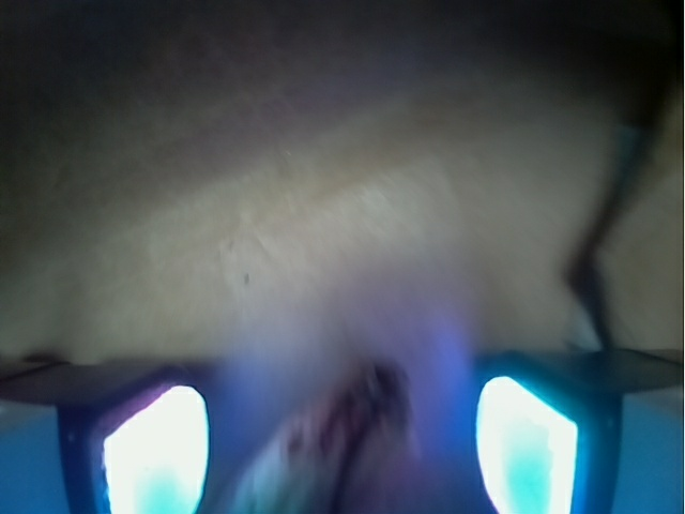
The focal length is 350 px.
Looking at this photo, what's the depth of the chip at <358, 428>?
A) 11.2cm
B) 15.9cm
C) 5.5cm
D) 7.9cm

D)

Guess how far the point at <302, 377> is from the lens.
A) 8.1cm
B) 14.4cm

A)

How much distance lies between the chip at <358, 428> and the point at <655, 192>, point to point?
A) 9.0cm
B) 2.8cm
C) 5.0cm

A)

How far back from the lens is the point at <288, 201>?
A) 17.7cm
B) 8.9cm

B)

